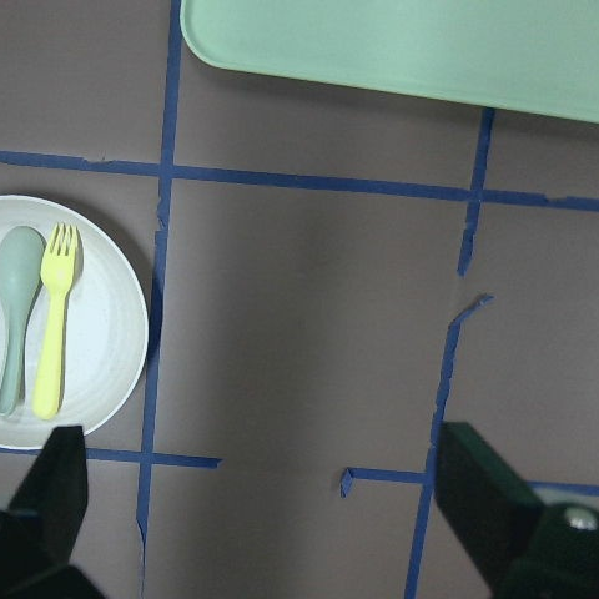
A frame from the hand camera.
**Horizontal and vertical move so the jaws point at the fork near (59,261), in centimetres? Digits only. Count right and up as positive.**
-13.8, +0.6

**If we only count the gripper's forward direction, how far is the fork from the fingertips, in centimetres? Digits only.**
28.8

